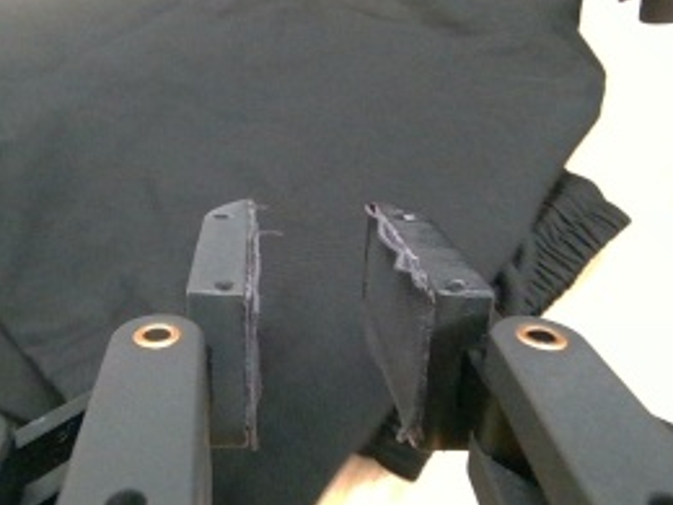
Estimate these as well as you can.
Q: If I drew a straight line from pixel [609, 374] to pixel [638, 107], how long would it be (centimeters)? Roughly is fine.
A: 34 cm
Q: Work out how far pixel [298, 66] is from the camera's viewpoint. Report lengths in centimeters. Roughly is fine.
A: 29 cm
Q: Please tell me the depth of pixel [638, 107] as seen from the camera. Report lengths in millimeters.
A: 365 mm
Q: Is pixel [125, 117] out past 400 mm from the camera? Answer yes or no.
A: No
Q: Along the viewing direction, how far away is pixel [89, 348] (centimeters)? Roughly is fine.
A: 17 cm
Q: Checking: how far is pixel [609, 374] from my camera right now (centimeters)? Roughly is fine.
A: 7 cm
